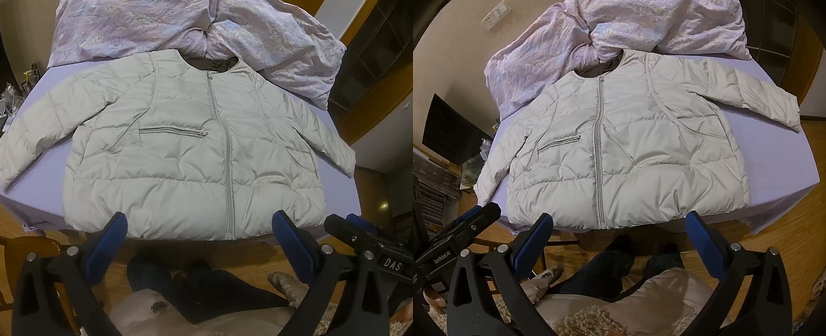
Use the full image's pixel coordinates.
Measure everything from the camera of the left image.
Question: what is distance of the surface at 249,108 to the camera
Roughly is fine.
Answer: Roughly 17 in.

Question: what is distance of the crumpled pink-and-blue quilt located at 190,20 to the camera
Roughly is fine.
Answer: Roughly 16 in.

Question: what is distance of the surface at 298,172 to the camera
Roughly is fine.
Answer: Roughly 15 in.

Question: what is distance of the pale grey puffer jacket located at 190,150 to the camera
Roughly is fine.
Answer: Roughly 12 in.

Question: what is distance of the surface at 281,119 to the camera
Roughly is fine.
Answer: Roughly 18 in.

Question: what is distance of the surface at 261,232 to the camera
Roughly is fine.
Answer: Roughly 12 in.

